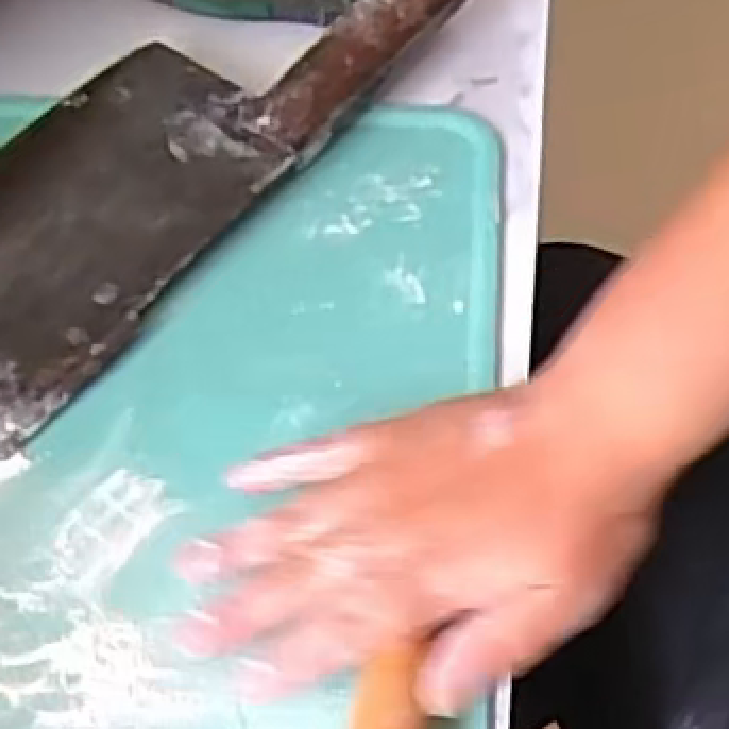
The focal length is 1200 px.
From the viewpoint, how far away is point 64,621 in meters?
0.398

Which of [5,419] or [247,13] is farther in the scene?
[247,13]

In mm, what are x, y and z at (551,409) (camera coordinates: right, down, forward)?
(59, 14, 381)

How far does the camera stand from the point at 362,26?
531 mm

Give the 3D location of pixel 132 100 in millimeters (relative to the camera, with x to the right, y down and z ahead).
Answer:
(-102, -114, 541)

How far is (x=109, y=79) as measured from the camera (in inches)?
21.44

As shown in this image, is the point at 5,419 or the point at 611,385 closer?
the point at 611,385

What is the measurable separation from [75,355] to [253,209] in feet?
0.320

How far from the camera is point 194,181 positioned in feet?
1.675

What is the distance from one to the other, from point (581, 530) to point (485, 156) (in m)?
0.214

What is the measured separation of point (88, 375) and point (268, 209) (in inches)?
4.16

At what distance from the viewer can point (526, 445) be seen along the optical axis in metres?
0.376

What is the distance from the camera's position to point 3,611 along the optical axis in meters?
0.402

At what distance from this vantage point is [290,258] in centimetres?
49.4

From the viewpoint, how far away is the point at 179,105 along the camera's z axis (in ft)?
1.750

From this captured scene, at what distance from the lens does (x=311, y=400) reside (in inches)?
17.93

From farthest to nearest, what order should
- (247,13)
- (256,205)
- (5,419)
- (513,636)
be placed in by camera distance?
1. (247,13)
2. (256,205)
3. (5,419)
4. (513,636)

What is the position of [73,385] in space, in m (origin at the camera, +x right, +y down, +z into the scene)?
(-0.109, 0.008, 0.453)

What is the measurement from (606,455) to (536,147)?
20.1 cm

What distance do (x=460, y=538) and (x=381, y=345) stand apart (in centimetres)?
12.8

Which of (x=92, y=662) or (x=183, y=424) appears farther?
(x=183, y=424)

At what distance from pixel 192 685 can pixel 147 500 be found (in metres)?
0.074

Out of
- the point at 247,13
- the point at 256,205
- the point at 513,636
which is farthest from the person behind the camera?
the point at 247,13
